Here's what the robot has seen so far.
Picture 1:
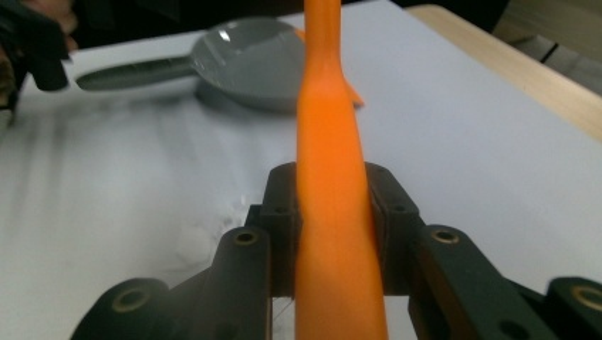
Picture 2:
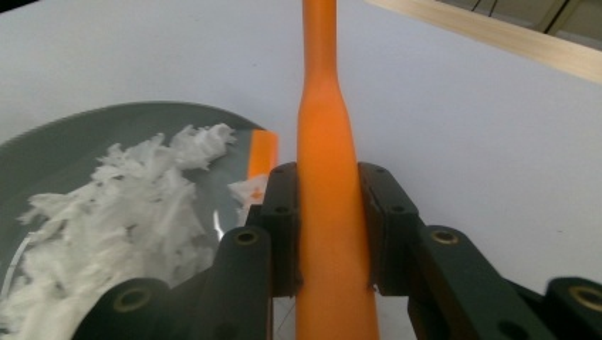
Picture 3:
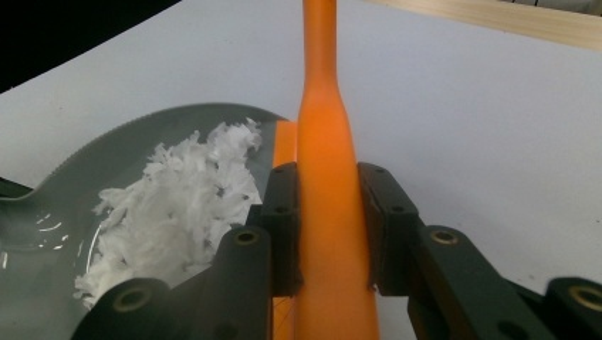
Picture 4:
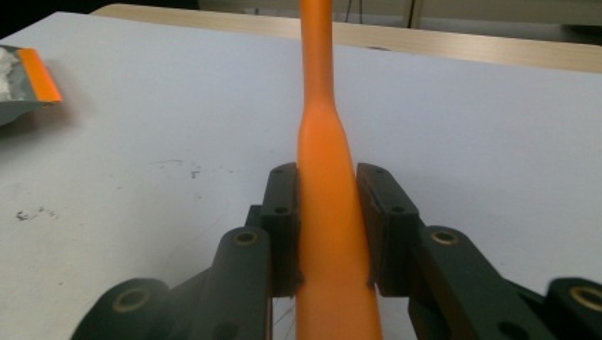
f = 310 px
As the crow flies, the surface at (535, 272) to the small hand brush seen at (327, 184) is 148 millimeters.
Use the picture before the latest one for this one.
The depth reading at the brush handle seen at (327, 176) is 106 millimeters.
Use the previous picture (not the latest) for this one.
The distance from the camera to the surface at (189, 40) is 355 millimeters.
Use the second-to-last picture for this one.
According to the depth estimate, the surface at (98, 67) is 346 millimeters from the camera.
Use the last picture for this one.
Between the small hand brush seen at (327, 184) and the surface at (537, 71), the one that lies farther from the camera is the surface at (537, 71).
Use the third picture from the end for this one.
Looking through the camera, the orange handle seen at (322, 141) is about 125 millimeters away.
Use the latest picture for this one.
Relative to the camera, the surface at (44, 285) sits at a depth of 189 millimeters.
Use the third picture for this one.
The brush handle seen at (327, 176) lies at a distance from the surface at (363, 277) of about 37 millimeters.
